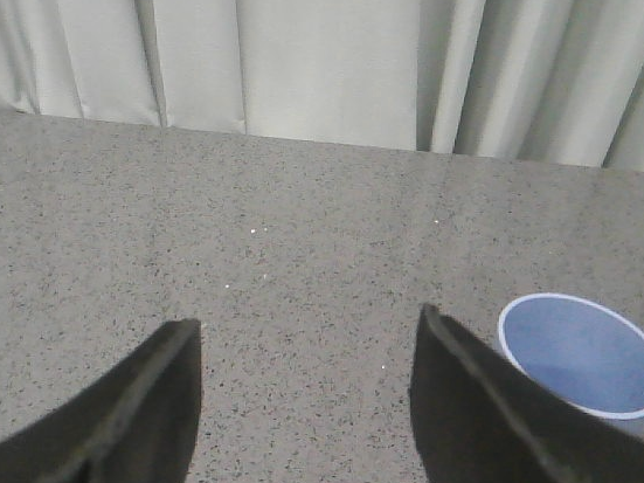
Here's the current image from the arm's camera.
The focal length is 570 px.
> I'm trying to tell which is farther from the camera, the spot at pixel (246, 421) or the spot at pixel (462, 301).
the spot at pixel (462, 301)
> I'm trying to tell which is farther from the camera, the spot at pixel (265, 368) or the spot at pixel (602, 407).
the spot at pixel (265, 368)
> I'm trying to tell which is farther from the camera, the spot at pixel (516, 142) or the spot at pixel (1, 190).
the spot at pixel (516, 142)
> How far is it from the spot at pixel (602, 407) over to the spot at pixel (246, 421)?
20.2 cm or so.
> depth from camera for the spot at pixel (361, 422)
Maybe 36.2 cm.
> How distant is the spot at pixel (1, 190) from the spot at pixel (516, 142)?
It comes to 54.7 cm.
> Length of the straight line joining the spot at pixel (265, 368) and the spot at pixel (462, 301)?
I'd say 17.0 cm.
